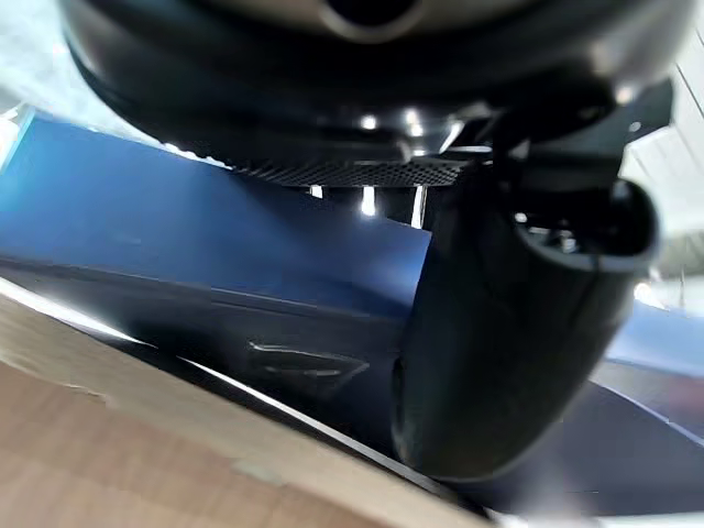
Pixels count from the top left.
Operator: At what distance from the camera does pixel 616,493 appear (meters)?
Robot: The camera sees pixel 616,493 at a depth of 0.155 m.
Operator: At what distance from the camera does pixel 145,388 appear (meters)?
Robot: The camera sees pixel 145,388 at a depth of 0.101 m.
Operator: At what distance from the camera does the folder at pixel 165,221 appear (meters)?
Robot: The camera sees the folder at pixel 165,221 at a depth of 0.073 m.
Operator: At what distance from the camera does pixel 243,323 appear (meters)?
Robot: The camera sees pixel 243,323 at a depth of 0.080 m.
Operator: At what distance from the camera does pixel 658,389 appear (meters)?
Robot: The camera sees pixel 658,389 at a depth of 0.156 m.
Operator: At what distance from the camera does pixel 436,392 appear (meters)?
Robot: The camera sees pixel 436,392 at a depth of 0.068 m.
